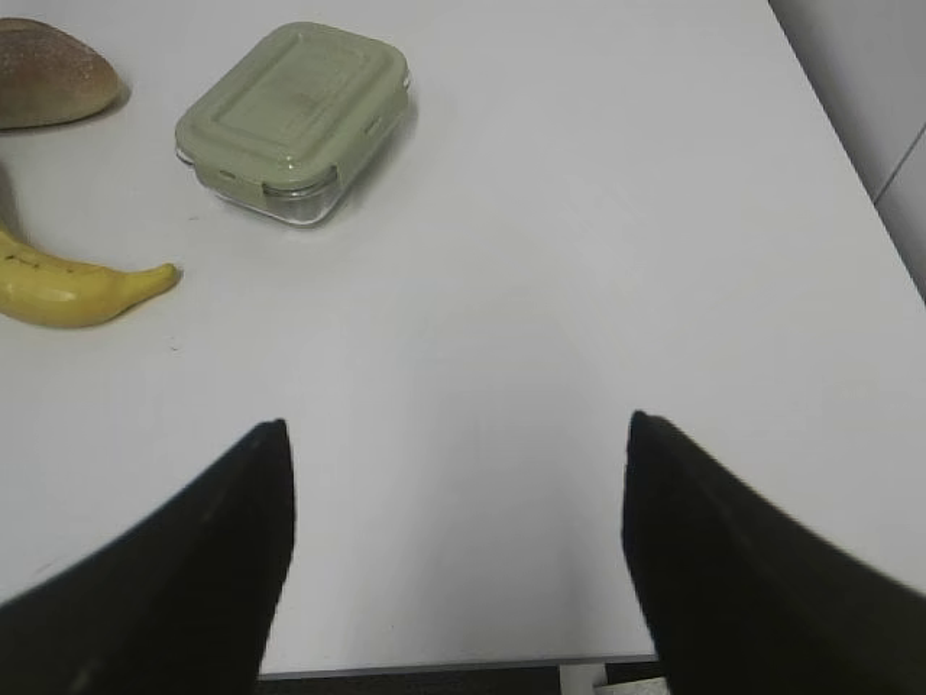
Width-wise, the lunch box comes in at 10.6 centimetres.
